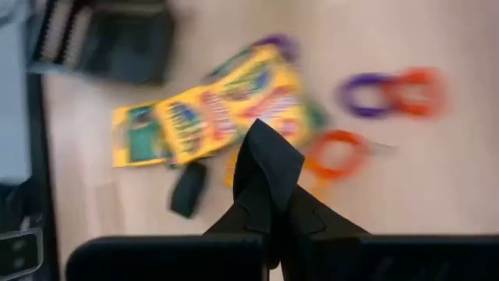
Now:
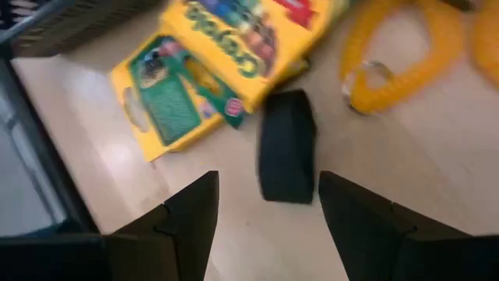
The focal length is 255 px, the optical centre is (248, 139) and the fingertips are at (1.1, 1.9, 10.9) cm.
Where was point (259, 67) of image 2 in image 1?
[191, 148]
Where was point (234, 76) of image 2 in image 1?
[177, 148]
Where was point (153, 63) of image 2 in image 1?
[142, 117]
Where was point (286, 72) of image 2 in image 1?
[202, 156]
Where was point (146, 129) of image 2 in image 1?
[122, 148]
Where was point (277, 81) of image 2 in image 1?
[196, 158]
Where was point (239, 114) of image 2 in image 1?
[173, 164]
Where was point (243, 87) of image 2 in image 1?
[179, 155]
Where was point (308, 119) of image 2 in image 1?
[202, 180]
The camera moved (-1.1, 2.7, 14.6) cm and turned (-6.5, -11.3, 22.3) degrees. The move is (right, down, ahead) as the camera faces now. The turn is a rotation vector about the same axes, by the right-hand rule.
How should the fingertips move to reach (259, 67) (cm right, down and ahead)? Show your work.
Same point in image 1: (191, 148)
Lens distortion: small
Corrected for the turn = (191, 148) rotated by (6.5, 11.3, -22.3) degrees = (243, 131)
Parallax in y = 131 − 67 = 64 px
Pixels from centre = 131 − 139 = -8 px
Depth = (focal length × move down − pixels from centre × move ahead) ÷ parallax = (255 × 2.7 − (-8) × 14.6) ÷ 64 = (688.5 − (-116.8)) ÷ 64 = 805.3 ÷ 64 = 12.6 cm
Right of the camera = (x − centre x) × depth ÷ focal length = (259 − 248) × 12.6 ÷ 255 = 0.5 cm
Down from the camera = (y − centre y) × depth ÷ focal length = (67 − 139) × 12.6 ÷ 255 = -3.6 cm
From the fingertips = (right, down, depth) − fingertips = (0.5, -3.6, 12.6) − (1.1, 1.9, 10.9) = (-0.6, -5.5, 1.7) cm
Would the fingertips close on that exact spot? no
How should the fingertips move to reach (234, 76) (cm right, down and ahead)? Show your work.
Same point in image 1: (177, 148)
Lens distortion: small
Corrected for the turn = (177, 148) rotated by (6.5, 11.3, -22.3) degrees = (231, 136)
Parallax in y = 136 − 76 = 60 px
Pixels from centre = 136 − 139 = -3 px
Depth = (focal length × move down − pixels from centre × move ahead) ÷ parallax = (255 × 2.7 − (-3) × 14.6) ÷ 60 = (688.5 − (-43.8)) ÷ 60 = 732.3 ÷ 60 = 12.2 cm
Right of the camera = (x − centre x) × depth ÷ focal length = (234 − 248) × 12.2 ÷ 255 = -0.7 cm
Down from the camera = (y − centre y) × depth ÷ focal length = (76 − 139) × 12.2 ÷ 255 = -3.0 cm
From the fingertips = (right, down, depth) − fingertips = (-0.7, -3.0, 12.2) − (1.1, 1.9, 10.9) = (-1.8, -4.9, 1.3) cm
Would the fingertips close on that exact spot? no
